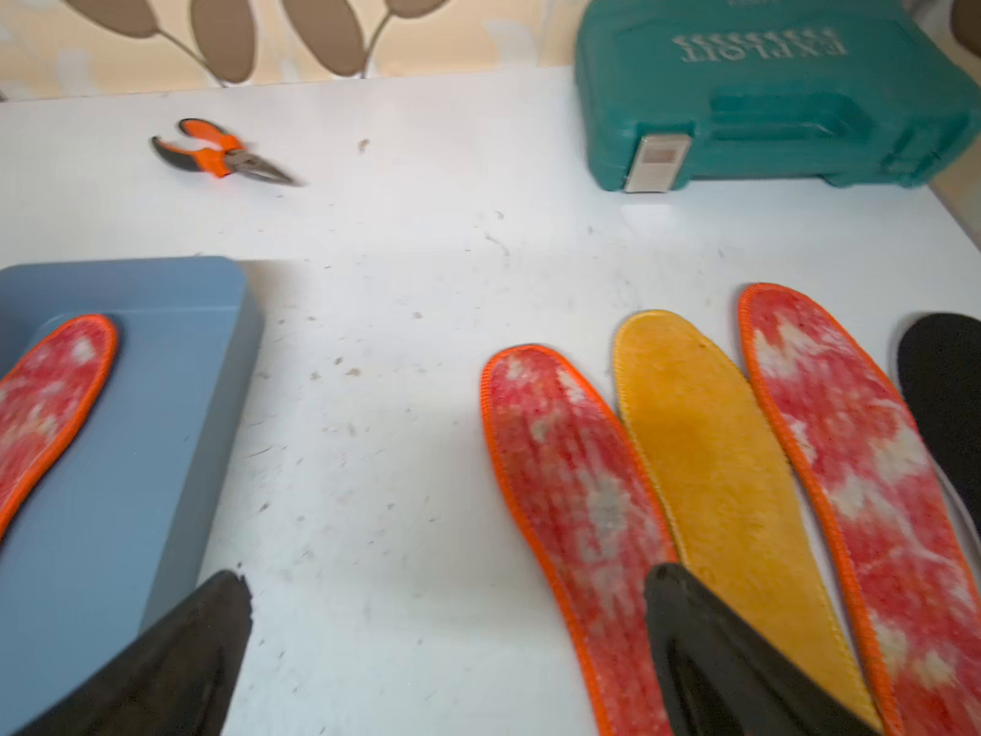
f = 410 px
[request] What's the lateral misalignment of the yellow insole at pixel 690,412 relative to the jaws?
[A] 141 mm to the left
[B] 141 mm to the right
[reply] [B] 141 mm to the right
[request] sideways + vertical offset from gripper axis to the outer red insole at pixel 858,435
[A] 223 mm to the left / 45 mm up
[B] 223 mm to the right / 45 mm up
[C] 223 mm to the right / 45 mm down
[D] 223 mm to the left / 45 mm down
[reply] [C] 223 mm to the right / 45 mm down
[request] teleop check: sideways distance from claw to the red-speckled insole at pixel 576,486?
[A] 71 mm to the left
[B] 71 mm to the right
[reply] [B] 71 mm to the right
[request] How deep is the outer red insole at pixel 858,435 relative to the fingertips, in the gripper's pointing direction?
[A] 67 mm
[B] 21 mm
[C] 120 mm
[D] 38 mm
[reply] [C] 120 mm
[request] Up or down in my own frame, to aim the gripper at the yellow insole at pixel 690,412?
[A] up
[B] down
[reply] [B] down
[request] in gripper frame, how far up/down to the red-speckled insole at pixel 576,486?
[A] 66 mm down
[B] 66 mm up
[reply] [A] 66 mm down
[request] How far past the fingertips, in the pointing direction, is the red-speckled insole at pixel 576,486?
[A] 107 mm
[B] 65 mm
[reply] [A] 107 mm
